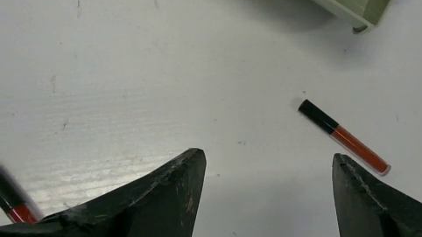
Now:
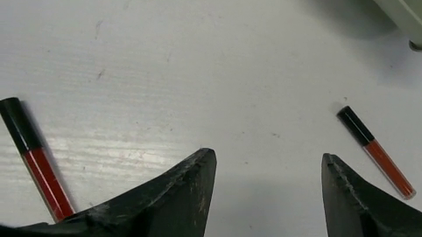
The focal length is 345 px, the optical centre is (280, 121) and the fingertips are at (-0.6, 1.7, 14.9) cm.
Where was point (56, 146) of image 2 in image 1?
[38, 199]
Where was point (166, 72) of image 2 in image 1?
[126, 107]
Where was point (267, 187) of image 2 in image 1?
[243, 193]
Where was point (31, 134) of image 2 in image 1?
[13, 194]
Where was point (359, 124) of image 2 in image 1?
[321, 114]
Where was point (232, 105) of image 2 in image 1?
[194, 124]
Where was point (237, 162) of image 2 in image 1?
[210, 175]
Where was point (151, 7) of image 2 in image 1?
[99, 50]
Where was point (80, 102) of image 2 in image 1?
[51, 154]
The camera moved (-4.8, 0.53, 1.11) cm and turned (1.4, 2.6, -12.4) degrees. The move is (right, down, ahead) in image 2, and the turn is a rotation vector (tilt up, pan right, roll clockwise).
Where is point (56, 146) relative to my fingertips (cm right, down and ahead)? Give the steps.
Match in image 1: (38, 199)
Lens distortion: small
With the camera's turn undone = (38, 199) rotated by (-1.4, -2.6, 12.4) degrees = (0, 153)
Shift in x = 0 − 56 = -56 px
Pixels from centre = 0 − 280 = -280 px
Depth = (focal length × move right − pixels from centre × move ahead) / shift = (345 × (-4.8) − (-280) × 1.11) / (-56) = (-1656 − (-310.8)) / (-56) = -1345.2 / (-56) = 24.0 cm
Right of the camera ≈ -15.7 cm
Down from the camera ≈ 1.8 cm
From the fingertips = (right, down, depth) − fingertips = (-15.7, 1.8, 24.0) − (-0.6, 1.7, 14.9) = (-15.1, 0.1, 9.1) cm
Between the fingers? no
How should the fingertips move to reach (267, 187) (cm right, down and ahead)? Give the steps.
Match in image 1: (243, 193)
Lens distortion: small
With the camera's turn undone = (243, 193) rotated by (-1.4, -2.6, 12.4) degrees = (211, 191)
Shift in x = 211 − 267 = -56 px
Pixels from centre = 211 − 280 = -69 px
Depth = (focal length × move right − pixels from centre × move ahead) / shift = (345 × (-4.8) − (-69) × 1.11) / (-56) = (-1656 − (-76.59)) / (-56) = -1579.41 / (-56) = 28.2 cm
Right of the camera = (x − centre x) × depth / focal length = (267 − 280) × 28.2 / 345 = -1.1 cm
Down from the camera = (y − centre y) × depth / focal length = (187 − 121) × 28.2 / 345 = 5.4 cm
From the fingertips = (right, down, depth) − fingertips = (-1.1, 5.4, 28.2) − (-0.6, 1.7, 14.9) = (-0.5, 3.7, 13.3) cm
Between the fingers? no
